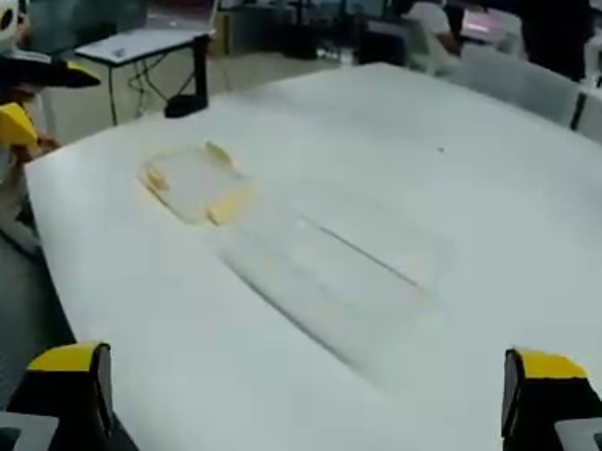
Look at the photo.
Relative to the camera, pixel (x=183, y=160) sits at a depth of forty-eight centimetres.
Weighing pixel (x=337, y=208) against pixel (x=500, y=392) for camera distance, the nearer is pixel (x=500, y=392).
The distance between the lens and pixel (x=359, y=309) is twenty-nine centimetres.
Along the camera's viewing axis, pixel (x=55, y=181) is forty-two centimetres out.
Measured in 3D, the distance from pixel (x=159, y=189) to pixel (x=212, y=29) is forty-seven centimetres.
